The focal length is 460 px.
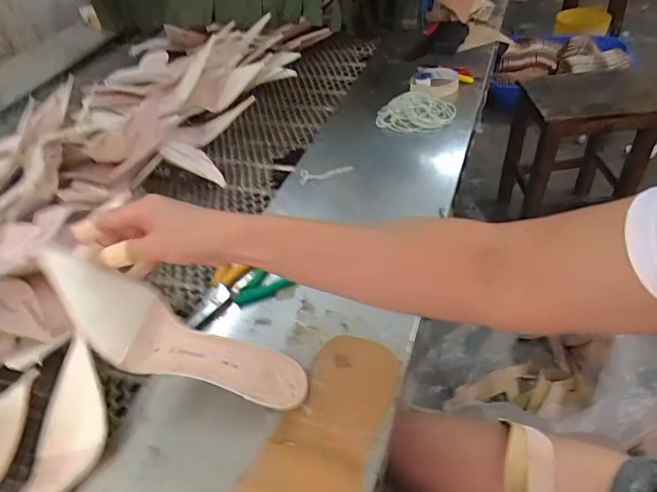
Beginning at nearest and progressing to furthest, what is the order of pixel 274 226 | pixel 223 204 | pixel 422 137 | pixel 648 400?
pixel 274 226, pixel 223 204, pixel 422 137, pixel 648 400

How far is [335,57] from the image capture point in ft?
3.220

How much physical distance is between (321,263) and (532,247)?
15.6 centimetres

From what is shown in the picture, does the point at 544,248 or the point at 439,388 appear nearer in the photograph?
the point at 544,248

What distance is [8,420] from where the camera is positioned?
1.395 ft

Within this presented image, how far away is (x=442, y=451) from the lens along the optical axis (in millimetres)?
513

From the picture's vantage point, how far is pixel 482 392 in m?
1.068

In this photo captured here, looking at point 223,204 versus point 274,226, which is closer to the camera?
point 274,226

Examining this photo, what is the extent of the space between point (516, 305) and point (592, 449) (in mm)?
289

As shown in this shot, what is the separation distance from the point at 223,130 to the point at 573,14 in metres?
2.056

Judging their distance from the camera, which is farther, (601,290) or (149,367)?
(149,367)

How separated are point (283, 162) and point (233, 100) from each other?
0.217 metres

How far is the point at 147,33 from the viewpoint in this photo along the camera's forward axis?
122.6 centimetres

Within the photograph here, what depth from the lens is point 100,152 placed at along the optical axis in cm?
62.5

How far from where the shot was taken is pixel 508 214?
1.691 m

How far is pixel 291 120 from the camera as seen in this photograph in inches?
34.12

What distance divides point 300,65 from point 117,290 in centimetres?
68.0

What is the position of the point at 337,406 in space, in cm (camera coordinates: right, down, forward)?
(0.8, 14.4, 41.6)

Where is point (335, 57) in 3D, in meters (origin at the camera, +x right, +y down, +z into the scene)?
(0.016, -0.399, 0.982)

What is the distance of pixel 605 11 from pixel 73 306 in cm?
263.3

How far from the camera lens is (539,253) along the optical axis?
0.309 meters

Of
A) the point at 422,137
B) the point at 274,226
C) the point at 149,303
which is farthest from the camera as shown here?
the point at 422,137

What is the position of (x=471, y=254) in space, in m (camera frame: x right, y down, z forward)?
(0.103, 0.006, 0.334)
